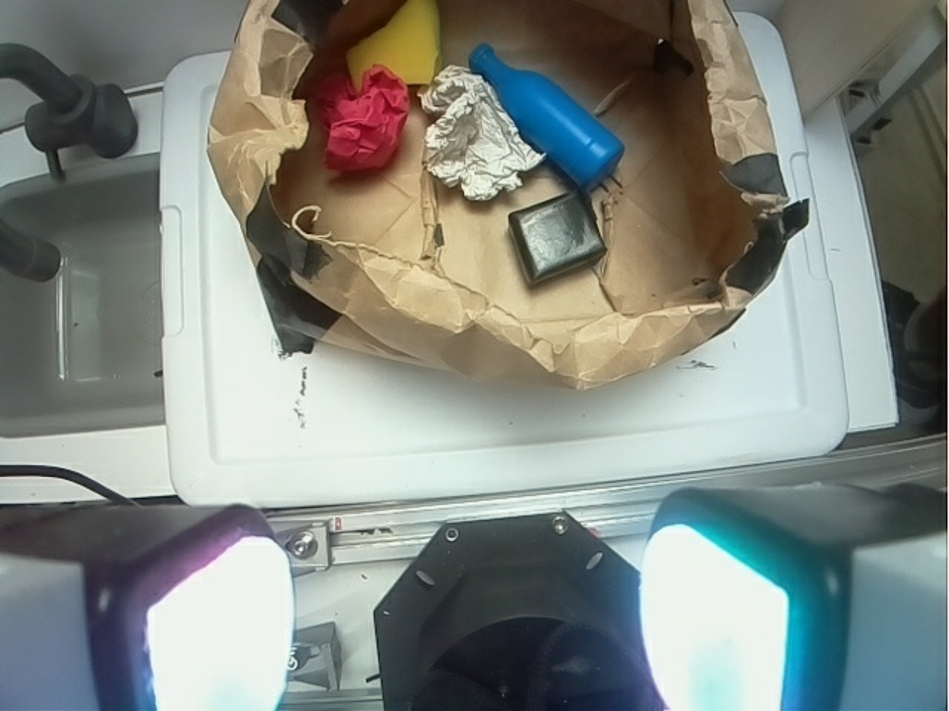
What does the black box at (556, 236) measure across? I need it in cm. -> ~4.9 centimeters
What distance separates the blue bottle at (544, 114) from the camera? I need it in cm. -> ~27.8 centimeters
